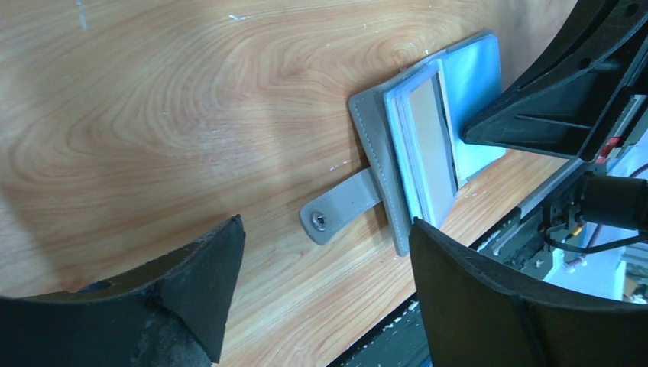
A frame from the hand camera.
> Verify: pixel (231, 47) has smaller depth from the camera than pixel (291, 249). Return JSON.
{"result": true}
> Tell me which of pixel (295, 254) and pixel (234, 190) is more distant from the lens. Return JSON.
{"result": "pixel (295, 254)"}
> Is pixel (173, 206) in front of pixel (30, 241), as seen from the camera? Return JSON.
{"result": false}
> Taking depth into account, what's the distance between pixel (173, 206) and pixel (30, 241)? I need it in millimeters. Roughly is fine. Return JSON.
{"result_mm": 46}
